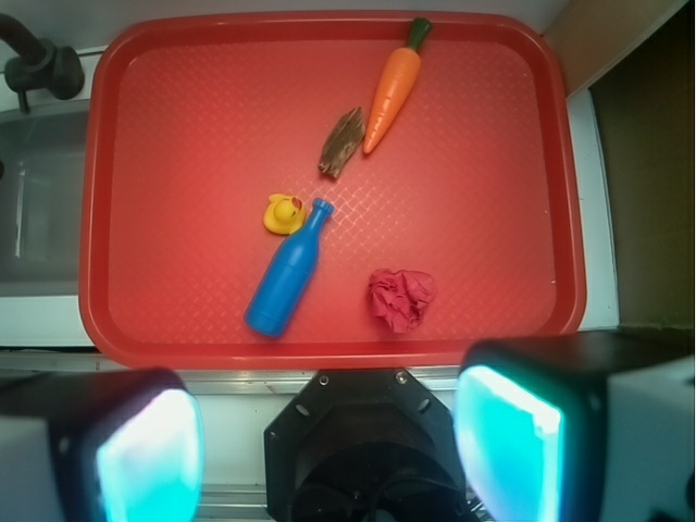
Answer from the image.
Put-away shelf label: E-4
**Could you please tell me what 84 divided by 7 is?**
84 divided by 7 is 12.

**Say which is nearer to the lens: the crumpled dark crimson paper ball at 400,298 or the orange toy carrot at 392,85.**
The crumpled dark crimson paper ball

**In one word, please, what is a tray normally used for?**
Carrying

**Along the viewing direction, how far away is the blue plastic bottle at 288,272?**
26.6cm

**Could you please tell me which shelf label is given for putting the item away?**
Shelf E-4

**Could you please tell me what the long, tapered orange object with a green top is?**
It is a toy carrot.

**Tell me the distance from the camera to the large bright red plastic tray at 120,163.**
29.7cm

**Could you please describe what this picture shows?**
A red tray beside a sink holds a handful of small items, seen from above with parts of a gripper at the bottom edge.

